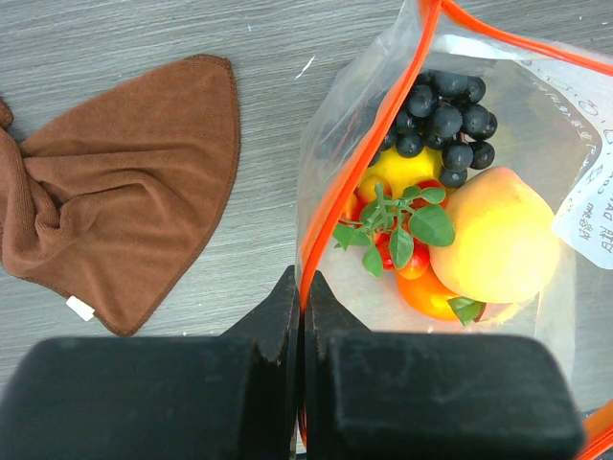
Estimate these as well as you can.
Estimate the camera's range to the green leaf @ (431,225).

22.5 cm

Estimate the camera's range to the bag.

33.0 cm

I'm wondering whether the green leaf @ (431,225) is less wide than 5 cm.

yes

